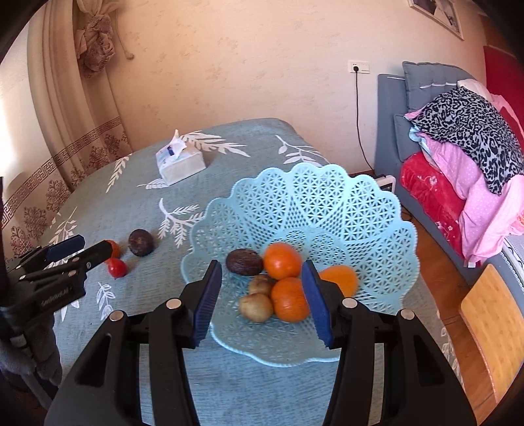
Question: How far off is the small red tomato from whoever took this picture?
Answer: 0.218 m

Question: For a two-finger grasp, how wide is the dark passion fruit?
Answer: 0.036 m

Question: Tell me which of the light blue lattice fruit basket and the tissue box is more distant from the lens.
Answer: the tissue box

